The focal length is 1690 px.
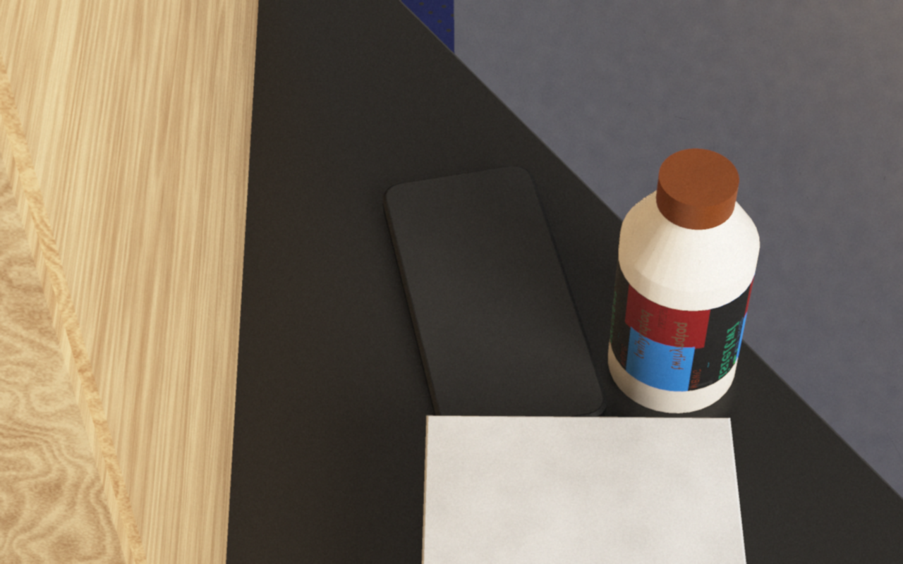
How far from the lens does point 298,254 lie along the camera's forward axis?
0.758 meters

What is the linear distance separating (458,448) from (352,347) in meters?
0.103

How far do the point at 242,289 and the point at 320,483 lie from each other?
109 millimetres

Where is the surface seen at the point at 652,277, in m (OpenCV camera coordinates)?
(0.077, -0.002, 0.642)

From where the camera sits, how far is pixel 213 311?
0.644 meters

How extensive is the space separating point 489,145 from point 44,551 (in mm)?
391

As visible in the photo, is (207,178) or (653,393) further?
(653,393)

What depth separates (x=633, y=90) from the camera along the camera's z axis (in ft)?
4.179

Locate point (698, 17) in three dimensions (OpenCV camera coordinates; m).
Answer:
(0.169, -0.181, 1.155)

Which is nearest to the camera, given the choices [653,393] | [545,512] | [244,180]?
[545,512]

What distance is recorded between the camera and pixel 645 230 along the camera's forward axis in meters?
0.644

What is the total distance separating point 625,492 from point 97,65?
0.282 m

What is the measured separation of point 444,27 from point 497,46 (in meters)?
0.605

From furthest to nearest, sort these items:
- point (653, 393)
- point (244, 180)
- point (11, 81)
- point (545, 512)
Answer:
point (244, 180)
point (653, 393)
point (545, 512)
point (11, 81)

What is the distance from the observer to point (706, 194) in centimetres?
62.4

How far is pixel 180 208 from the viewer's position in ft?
1.859

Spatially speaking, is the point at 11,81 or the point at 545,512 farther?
the point at 545,512

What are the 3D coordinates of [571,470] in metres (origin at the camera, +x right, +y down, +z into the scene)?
(0.045, 0.071, 0.630)

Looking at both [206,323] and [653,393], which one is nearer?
[206,323]

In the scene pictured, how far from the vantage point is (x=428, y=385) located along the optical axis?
70.2cm

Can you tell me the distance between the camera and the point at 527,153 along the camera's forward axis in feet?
2.615

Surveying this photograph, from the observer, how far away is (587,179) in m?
1.403

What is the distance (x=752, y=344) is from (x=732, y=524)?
69.1 centimetres
